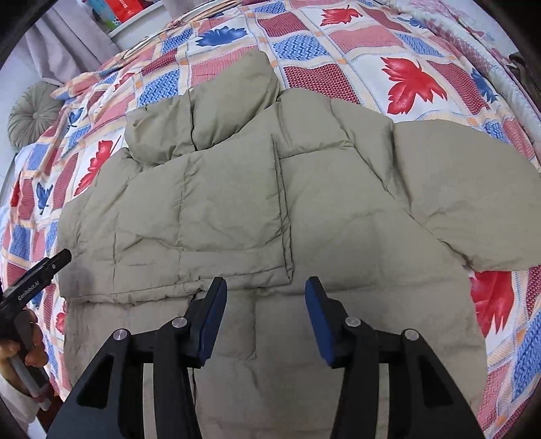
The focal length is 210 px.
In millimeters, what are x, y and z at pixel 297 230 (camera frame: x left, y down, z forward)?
(-26, 0, 166)

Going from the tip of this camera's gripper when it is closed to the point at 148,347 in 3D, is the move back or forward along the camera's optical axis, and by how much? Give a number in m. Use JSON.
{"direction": "back", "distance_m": 0.065}

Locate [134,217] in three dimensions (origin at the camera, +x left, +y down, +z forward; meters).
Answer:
(0.143, -0.014, 0.195)

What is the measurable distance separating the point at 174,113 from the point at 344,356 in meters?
0.282

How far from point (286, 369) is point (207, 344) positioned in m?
0.090

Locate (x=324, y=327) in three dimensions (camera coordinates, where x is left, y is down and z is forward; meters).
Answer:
(-0.025, 0.041, 0.078)

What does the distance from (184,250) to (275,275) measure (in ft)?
0.279

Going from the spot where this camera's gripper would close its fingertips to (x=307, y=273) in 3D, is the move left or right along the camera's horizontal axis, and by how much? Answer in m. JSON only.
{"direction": "right", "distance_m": 0.031}

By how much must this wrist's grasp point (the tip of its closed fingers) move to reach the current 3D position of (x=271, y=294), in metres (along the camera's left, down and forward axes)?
(-0.004, 0.014, 0.029)

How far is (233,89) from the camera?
0.613 ft

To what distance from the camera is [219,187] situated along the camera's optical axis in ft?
0.599

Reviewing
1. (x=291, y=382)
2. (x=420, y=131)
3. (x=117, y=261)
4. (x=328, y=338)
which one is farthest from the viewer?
(x=117, y=261)

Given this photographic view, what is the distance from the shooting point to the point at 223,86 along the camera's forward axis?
189mm

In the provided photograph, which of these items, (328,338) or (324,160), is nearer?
(328,338)

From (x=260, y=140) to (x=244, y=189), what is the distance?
49mm

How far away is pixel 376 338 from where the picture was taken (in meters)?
0.064

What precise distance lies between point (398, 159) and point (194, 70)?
15.88 inches

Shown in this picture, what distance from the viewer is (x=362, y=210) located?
15.3 centimetres

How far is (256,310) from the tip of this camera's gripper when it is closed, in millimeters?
38

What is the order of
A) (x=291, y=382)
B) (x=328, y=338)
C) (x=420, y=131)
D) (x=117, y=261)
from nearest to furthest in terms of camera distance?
(x=328, y=338) < (x=291, y=382) < (x=420, y=131) < (x=117, y=261)

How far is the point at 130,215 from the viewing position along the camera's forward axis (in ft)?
0.648

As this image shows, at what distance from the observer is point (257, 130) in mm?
195

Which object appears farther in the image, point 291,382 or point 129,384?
point 291,382

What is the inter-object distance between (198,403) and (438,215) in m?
0.257

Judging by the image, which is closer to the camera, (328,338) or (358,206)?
(328,338)

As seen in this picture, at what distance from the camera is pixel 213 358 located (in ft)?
0.480

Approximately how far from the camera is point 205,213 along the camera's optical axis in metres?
0.181
